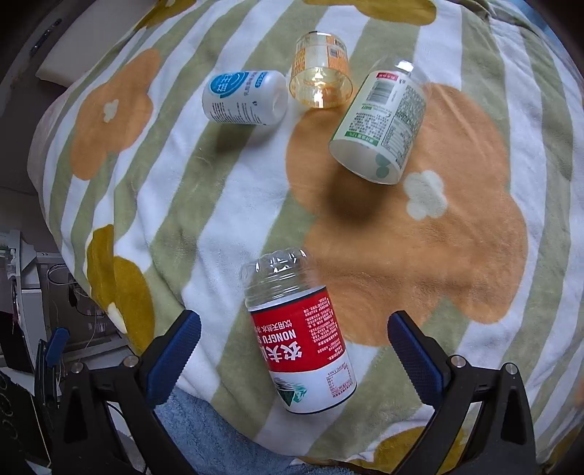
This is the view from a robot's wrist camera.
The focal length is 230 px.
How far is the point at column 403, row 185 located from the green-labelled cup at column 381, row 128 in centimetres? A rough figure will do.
About 6 centimetres.
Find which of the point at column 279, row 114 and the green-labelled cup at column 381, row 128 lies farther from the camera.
The point at column 279, row 114 lies farther out.
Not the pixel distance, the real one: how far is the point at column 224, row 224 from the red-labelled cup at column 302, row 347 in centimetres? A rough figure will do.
They're about 13 centimetres apart.
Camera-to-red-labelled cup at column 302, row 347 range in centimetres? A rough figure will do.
Depth: 13 centimetres.
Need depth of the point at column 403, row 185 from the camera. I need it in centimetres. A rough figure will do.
Estimated at 16 centimetres.
